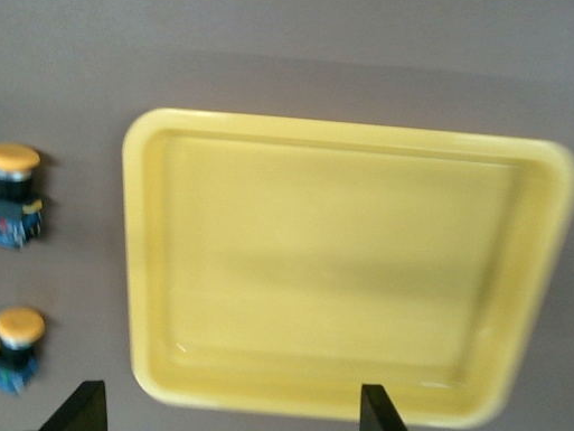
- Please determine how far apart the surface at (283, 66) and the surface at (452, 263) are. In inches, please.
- 8.5 in
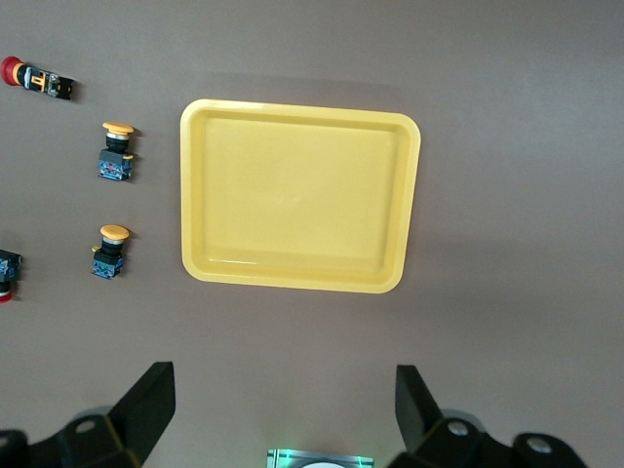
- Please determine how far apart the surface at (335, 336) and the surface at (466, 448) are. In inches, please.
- 21.1 in
